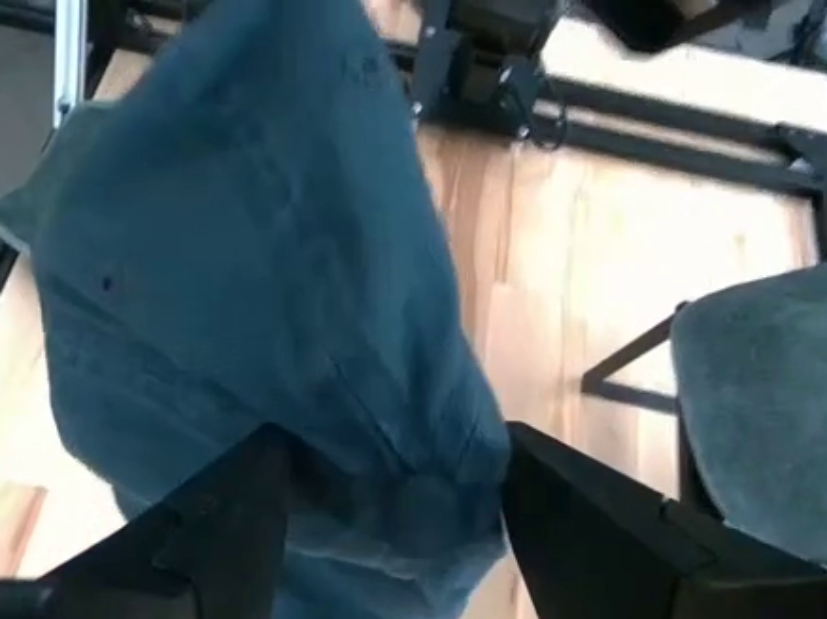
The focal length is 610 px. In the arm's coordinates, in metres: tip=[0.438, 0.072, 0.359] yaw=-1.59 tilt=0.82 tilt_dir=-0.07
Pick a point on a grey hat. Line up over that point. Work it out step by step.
Grey hat: at (805, 348)
Where the gripper would land: (402, 445)
Gap right in the picture ≈ 0.241 m
Gap up in the picture ≈ 0.109 m
Picture right, in the arm's axes = (cos(yaw), sin(yaw)) = (cos(-1.59), sin(-1.59)) = (-0.019, -1.000)
Picture up, in the arm's axes = (-sin(yaw), cos(yaw)) = (1.000, -0.019)
Move = gap right × picture right + gap up × picture up = 0.241 × (-0.019, -1.000) + 0.109 × (1.000, -0.019) = (0.104, -0.243) m
Target = tip + move = (0.438, 0.072) + (0.104, -0.243) = (0.542, -0.171) m
Length of the move = √(0.104² + (-0.243)²) = 0.264 m
Lined up before the move (within 0.02 m)? 0.264 ≥ 0.02, so no
